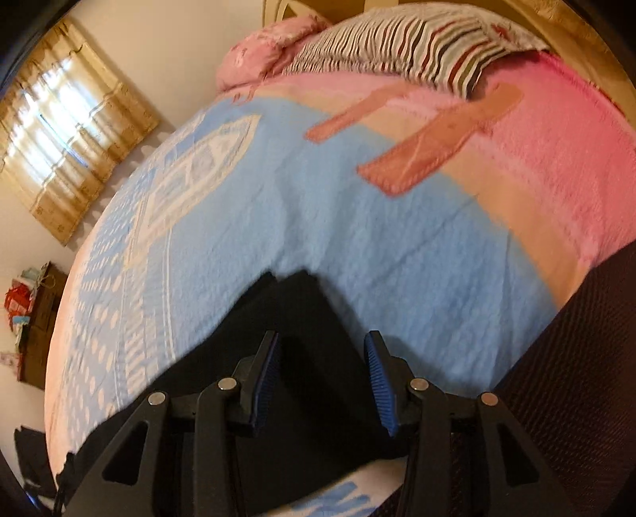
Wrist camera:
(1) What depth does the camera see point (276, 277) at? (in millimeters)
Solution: around 174 millimeters
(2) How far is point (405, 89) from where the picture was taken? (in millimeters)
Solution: around 243 millimeters
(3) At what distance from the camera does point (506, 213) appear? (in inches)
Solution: around 4.9 inches
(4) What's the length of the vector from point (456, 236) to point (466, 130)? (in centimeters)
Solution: around 12.6 centimeters
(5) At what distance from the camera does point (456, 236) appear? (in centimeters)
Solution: around 13.5 centimeters
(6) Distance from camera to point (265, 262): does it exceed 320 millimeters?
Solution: nope
